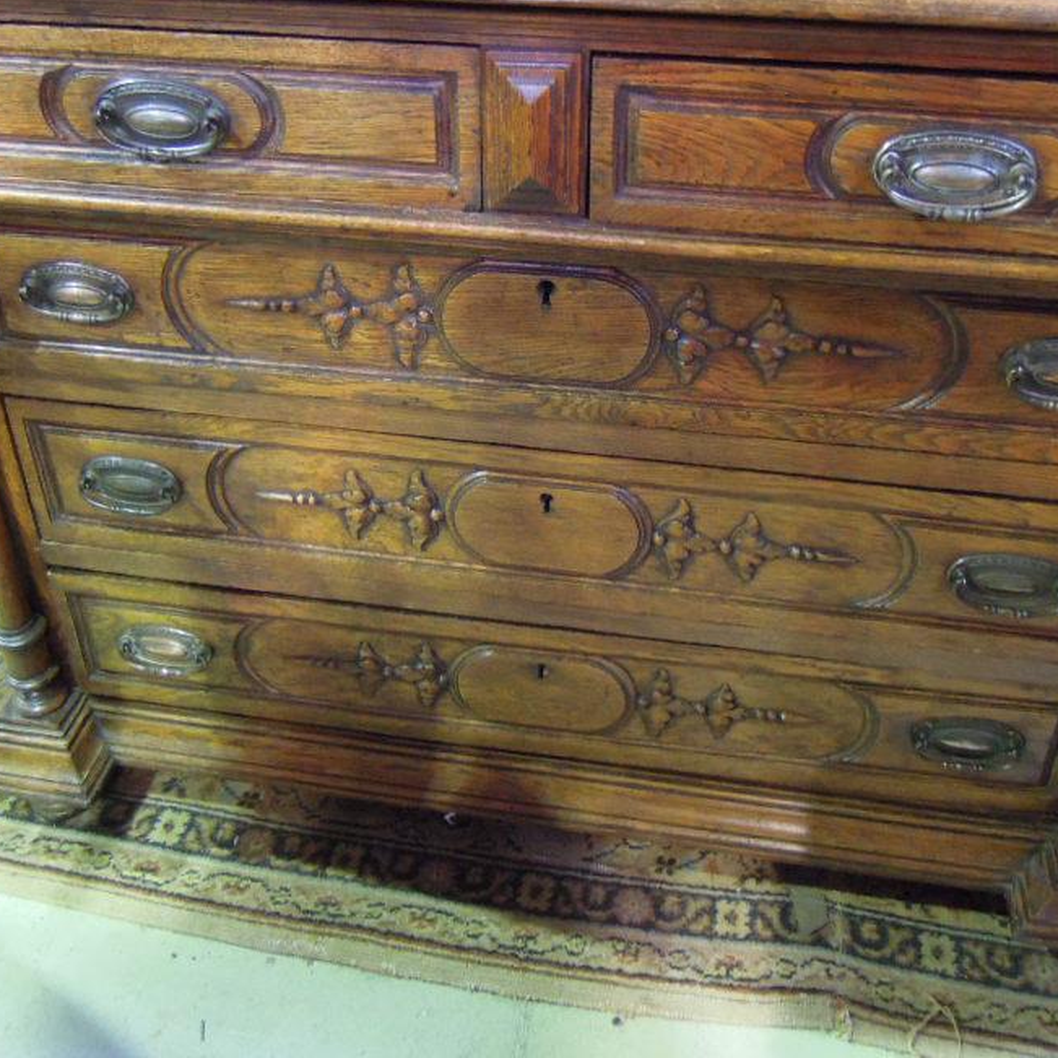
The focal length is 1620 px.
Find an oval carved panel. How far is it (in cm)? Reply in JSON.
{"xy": [561, 693], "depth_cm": 142.4}
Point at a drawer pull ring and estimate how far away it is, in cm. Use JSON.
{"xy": [956, 174], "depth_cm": 105.7}
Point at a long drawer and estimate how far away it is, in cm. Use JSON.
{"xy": [623, 348], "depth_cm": 121.1}
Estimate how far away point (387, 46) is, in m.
1.094
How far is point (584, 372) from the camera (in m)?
1.227
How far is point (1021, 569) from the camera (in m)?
1.250
